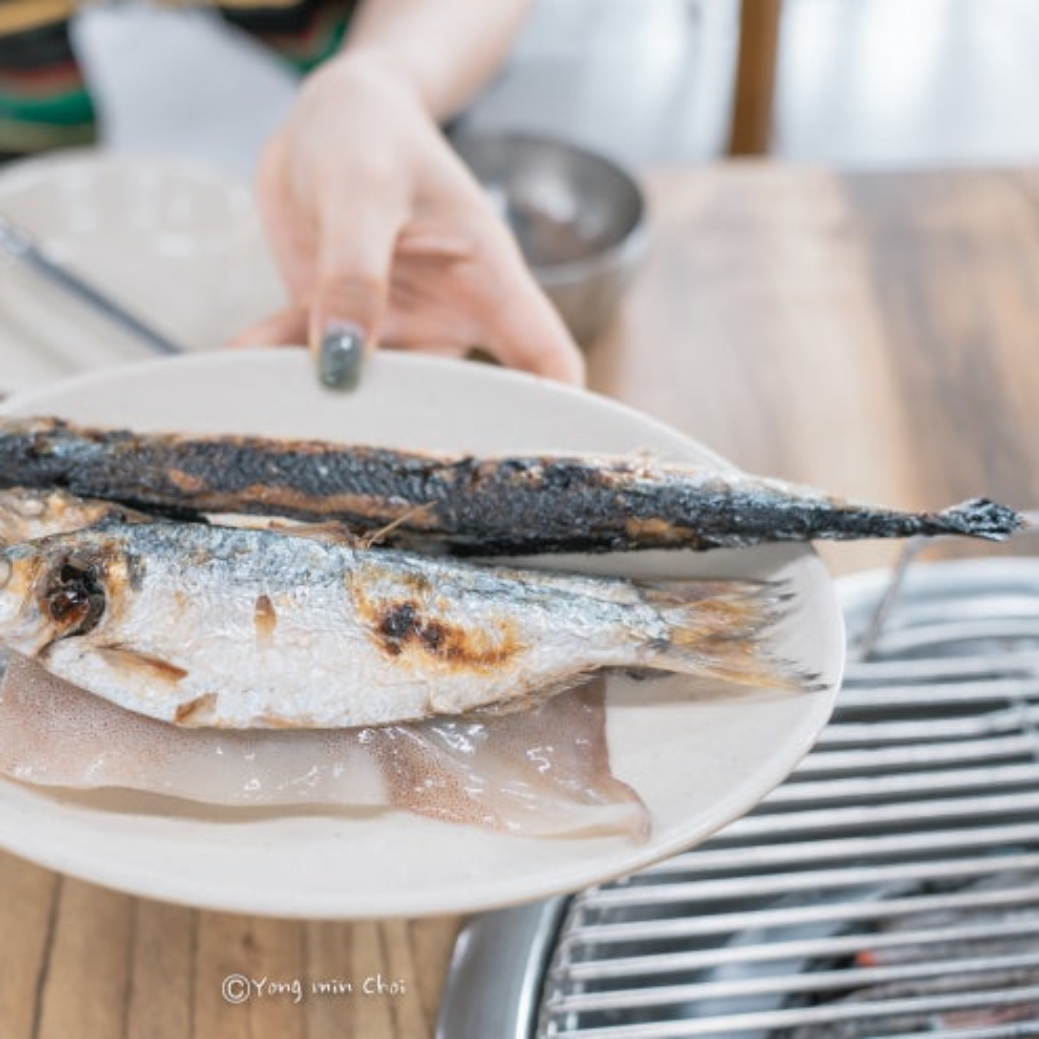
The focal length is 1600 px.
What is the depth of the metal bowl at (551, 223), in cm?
61.5
